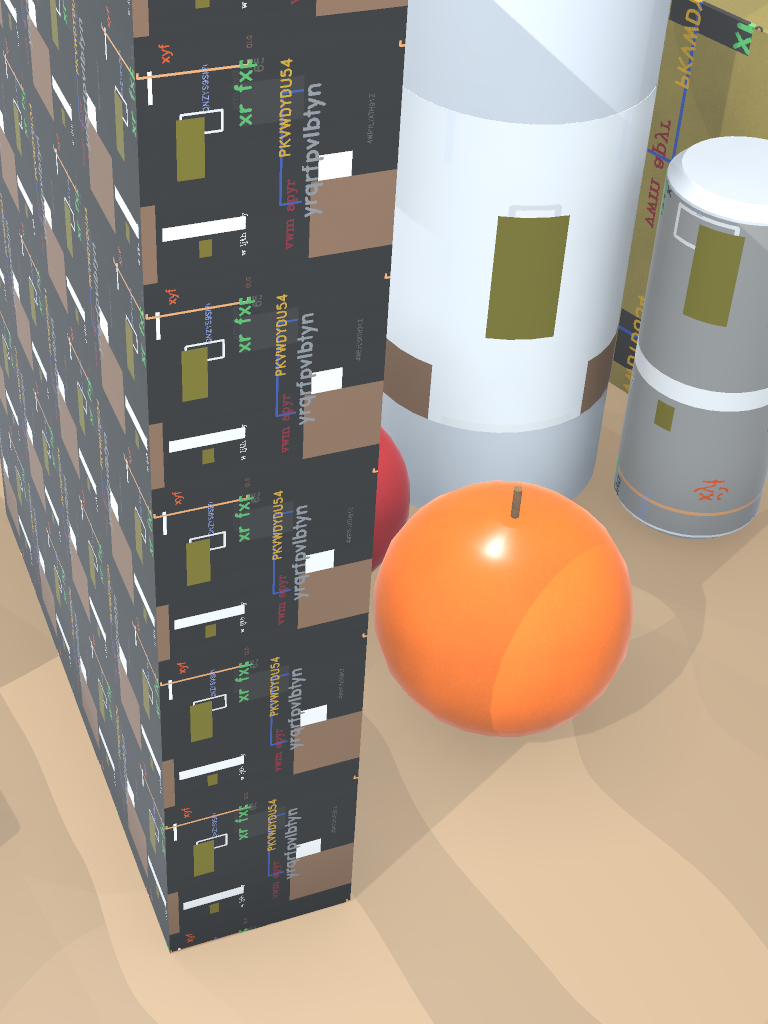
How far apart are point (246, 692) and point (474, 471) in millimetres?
206

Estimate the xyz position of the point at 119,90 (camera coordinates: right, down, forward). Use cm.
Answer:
(-4.9, -7.8, 32.6)

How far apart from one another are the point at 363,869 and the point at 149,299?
0.217 metres

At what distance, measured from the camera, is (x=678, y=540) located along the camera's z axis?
0.621 metres

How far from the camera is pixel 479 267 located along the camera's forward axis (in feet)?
1.831

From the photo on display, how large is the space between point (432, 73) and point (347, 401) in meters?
0.185

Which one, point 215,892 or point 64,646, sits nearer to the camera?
point 215,892

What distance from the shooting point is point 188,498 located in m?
0.378

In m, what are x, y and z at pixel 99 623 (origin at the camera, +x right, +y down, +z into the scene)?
(-0.076, 0.030, 0.472)

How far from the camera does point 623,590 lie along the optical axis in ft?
1.696

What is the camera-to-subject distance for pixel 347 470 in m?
0.390

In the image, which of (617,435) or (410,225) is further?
(617,435)

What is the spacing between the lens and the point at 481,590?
0.498 meters

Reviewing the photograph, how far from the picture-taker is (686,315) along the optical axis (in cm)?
56.5

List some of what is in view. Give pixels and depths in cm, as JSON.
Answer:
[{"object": "can", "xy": [702, 349], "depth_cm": 56.9}]

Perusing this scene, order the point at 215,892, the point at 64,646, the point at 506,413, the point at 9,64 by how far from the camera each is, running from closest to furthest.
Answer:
the point at 9,64
the point at 215,892
the point at 64,646
the point at 506,413

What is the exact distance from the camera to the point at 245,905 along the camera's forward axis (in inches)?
18.64

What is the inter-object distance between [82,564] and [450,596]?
10.4 centimetres
